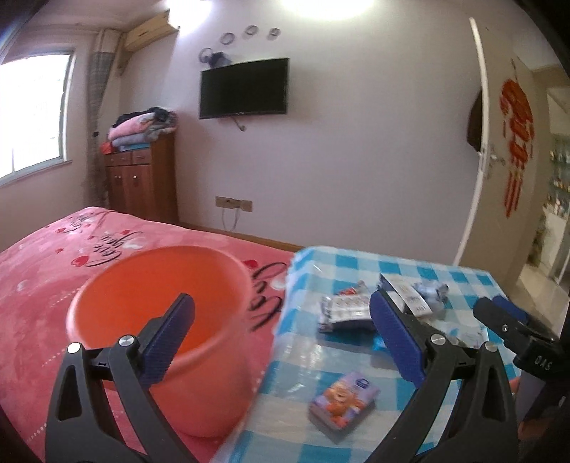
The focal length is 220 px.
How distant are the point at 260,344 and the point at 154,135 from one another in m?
1.732

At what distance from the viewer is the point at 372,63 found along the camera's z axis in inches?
41.07

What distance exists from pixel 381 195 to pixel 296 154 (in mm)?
656

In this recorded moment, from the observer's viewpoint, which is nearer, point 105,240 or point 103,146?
point 105,240

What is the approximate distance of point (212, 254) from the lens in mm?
285

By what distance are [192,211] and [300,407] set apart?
199.6 cm

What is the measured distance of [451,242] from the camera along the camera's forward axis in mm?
1304

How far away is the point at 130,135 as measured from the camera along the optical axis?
139.2 centimetres

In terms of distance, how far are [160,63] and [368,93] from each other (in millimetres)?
1991

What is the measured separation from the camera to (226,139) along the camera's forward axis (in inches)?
62.23

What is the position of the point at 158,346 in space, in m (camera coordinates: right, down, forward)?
(-0.048, 0.045, 0.067)

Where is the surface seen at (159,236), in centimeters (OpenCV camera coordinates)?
(-49.2, 1.5, 78.5)

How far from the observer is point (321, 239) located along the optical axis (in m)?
1.653

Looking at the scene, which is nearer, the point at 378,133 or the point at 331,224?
the point at 378,133

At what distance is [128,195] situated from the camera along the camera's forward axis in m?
1.756

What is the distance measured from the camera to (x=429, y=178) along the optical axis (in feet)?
3.998

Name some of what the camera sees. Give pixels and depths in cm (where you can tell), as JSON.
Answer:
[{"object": "pink bed", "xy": [42, 277]}, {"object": "orange bucket", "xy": [133, 291], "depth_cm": 25.1}, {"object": "checked table", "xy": [355, 441]}]

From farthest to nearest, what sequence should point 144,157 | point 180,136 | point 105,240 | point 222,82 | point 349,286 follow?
point 180,136, point 144,157, point 222,82, point 105,240, point 349,286
